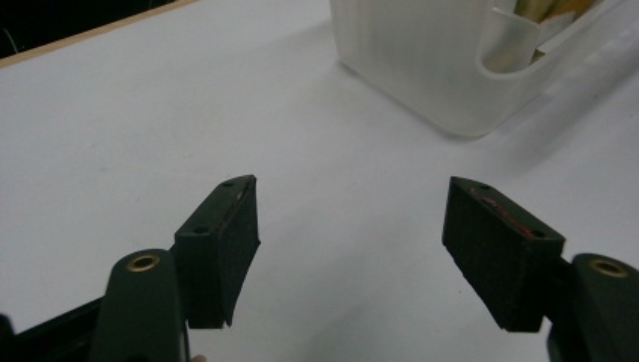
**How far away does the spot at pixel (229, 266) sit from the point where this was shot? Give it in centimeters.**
7.6 centimeters

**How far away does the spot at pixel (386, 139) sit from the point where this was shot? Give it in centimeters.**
20.4 centimeters

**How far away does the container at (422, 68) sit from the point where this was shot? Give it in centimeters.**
18.1 centimeters

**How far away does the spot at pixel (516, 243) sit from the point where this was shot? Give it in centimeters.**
7.2 centimeters

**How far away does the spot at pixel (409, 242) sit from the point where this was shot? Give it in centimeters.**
16.2 centimeters

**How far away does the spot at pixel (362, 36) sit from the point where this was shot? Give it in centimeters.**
20.8 centimeters

